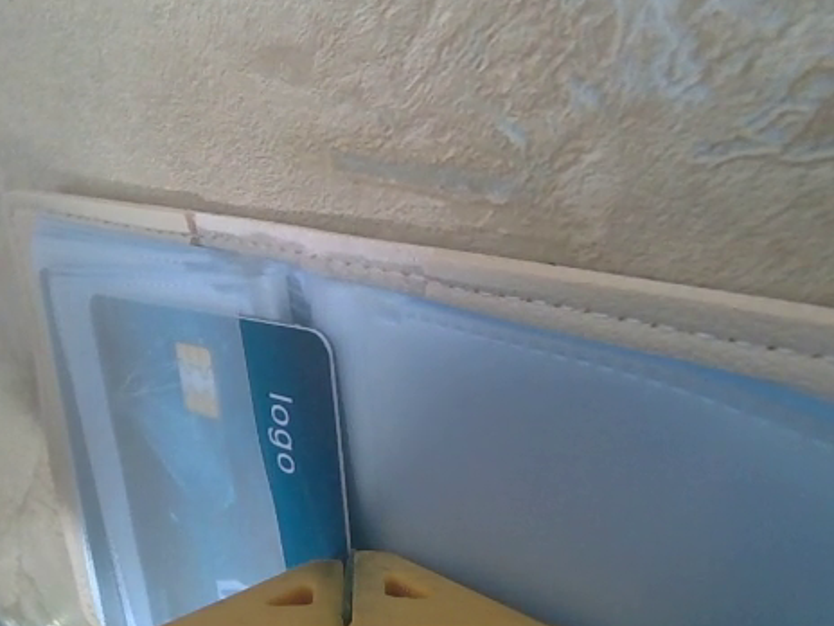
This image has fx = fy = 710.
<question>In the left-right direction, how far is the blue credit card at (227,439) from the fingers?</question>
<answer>Left: 19mm</answer>
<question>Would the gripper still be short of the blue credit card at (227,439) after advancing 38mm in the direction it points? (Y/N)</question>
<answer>N</answer>
